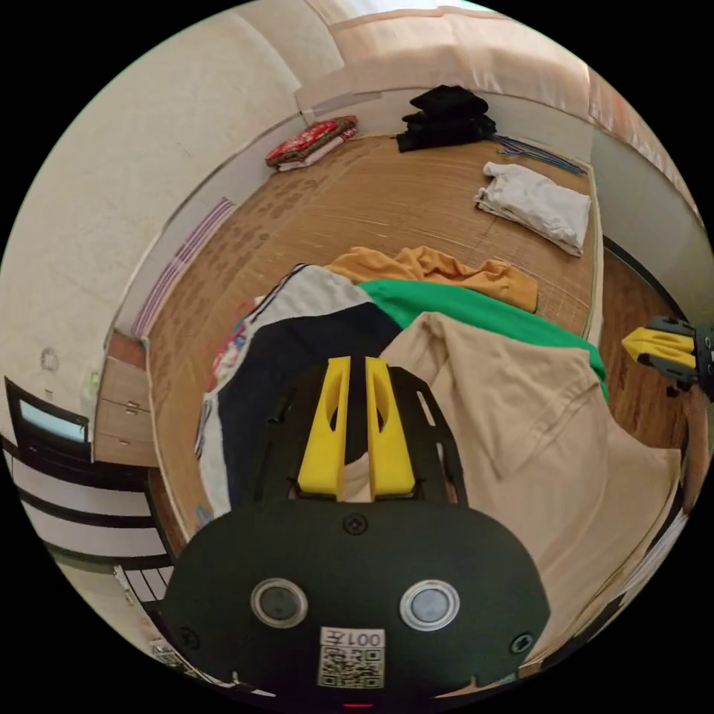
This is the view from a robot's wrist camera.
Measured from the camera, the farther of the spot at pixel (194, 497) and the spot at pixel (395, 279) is the spot at pixel (194, 497).
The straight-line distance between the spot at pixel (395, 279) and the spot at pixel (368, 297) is 6.2 cm.
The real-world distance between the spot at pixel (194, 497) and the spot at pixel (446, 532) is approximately 88.9 cm.
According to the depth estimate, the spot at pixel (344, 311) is 36.3 cm from the camera.
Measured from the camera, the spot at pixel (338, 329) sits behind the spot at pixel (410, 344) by 6.4 cm.
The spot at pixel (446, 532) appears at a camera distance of 4.2 cm.
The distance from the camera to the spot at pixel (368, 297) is 35.2 cm.
